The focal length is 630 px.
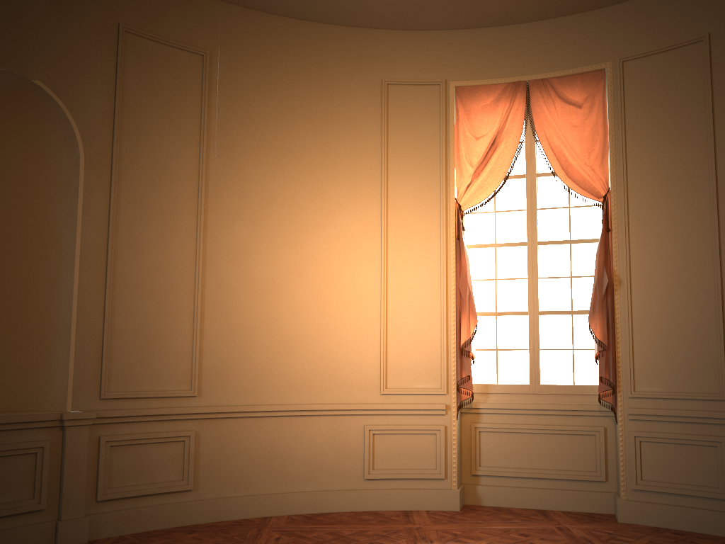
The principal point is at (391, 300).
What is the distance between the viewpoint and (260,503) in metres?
5.03

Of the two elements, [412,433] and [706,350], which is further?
[412,433]

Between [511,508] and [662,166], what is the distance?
3.08m

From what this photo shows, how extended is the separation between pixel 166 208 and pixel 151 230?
216mm

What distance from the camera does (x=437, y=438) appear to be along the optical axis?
17.6 ft

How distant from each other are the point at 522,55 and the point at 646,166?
4.96ft

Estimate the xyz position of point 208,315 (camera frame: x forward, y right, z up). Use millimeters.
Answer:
(5009, -1460, -116)

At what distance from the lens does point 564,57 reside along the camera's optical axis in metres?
5.46

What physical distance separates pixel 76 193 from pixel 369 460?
3.06 meters

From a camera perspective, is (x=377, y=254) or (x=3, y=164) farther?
(x=377, y=254)

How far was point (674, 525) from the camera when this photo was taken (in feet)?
15.4

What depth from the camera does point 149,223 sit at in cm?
480

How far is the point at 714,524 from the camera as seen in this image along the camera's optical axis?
14.9 feet

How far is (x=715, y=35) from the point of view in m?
4.84

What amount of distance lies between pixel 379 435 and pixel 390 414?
0.20 metres

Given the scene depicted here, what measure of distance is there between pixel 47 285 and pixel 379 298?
256 cm

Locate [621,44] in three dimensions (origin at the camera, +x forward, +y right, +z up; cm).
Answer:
(526, 193, 215)

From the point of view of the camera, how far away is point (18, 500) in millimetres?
4049

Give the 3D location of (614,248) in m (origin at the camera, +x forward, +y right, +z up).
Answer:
(5.14, 1.82, 0.43)

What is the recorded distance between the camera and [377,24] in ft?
18.5

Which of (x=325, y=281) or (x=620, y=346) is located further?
(x=325, y=281)

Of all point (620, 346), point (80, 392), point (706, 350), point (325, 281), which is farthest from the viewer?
point (325, 281)

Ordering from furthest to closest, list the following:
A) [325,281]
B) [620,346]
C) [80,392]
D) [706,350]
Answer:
[325,281], [620,346], [706,350], [80,392]
